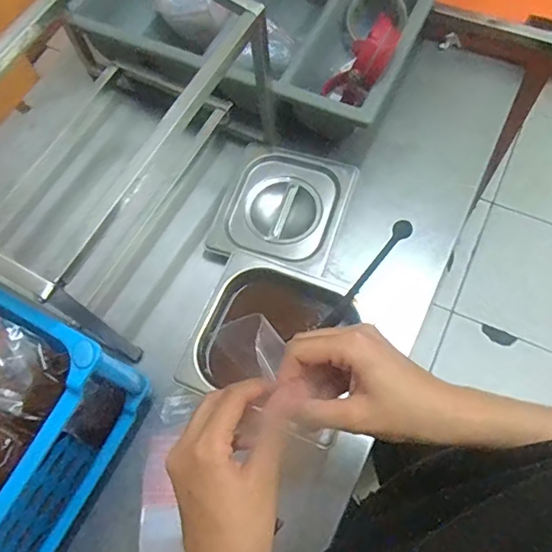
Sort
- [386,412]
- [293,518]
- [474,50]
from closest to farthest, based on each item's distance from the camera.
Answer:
1. [386,412]
2. [293,518]
3. [474,50]

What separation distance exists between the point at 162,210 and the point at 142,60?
236mm

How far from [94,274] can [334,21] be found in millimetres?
548

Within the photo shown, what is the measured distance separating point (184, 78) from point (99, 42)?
14.1 cm

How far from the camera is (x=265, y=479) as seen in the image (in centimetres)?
30.4

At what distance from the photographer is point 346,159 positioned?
0.684 meters

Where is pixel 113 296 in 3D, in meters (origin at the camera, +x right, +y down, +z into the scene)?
(-0.224, 0.028, 0.686)

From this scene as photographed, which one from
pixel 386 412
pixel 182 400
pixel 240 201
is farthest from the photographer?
pixel 240 201

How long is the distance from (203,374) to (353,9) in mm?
631

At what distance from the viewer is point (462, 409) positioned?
0.316 m

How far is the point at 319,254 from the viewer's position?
65.1 centimetres

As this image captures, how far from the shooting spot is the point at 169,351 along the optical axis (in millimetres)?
672

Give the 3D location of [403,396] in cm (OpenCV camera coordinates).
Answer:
(8.1, 7.7, 31.6)

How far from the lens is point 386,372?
0.321m

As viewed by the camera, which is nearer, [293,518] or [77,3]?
[293,518]

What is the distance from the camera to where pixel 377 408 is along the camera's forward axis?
1.037 ft

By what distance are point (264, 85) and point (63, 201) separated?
38.2 centimetres

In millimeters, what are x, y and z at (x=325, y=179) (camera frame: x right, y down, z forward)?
(68, -132, 679)

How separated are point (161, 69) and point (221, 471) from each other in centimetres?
64.7

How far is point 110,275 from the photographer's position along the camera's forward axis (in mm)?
686

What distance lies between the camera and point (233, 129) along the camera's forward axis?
715mm

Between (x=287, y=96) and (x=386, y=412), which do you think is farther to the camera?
(x=287, y=96)
